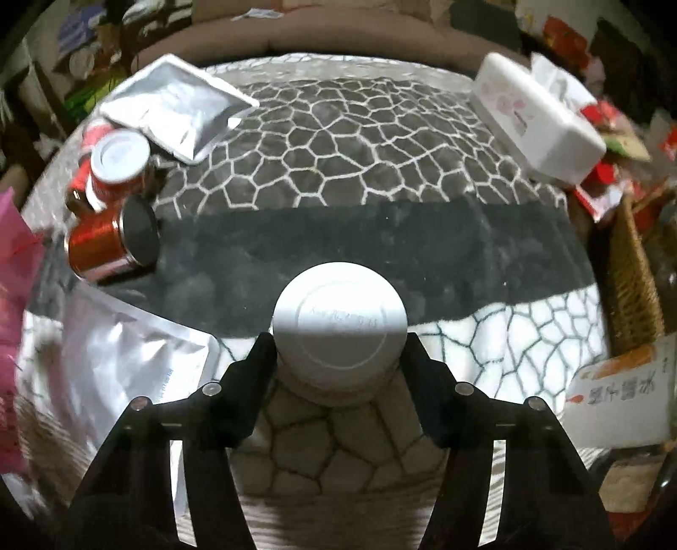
> Moving the white-lidded jar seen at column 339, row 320 so it sits at the tissue box seen at column 523, row 127: farther from the camera, or closer to the camera?
Farther
> Taking the white-lidded jar as reference, does the tissue box seen at column 523, row 127 lie to the right or left of it in the picture?
Right
> if the fingers only open to 10 centimetres, is the white-lidded jar narrow enough for them? Return a boolean.
True
> To put the tissue box seen at column 523, row 127 at the white-lidded jar, which way in the frame must it move? Answer with up or down.
Down
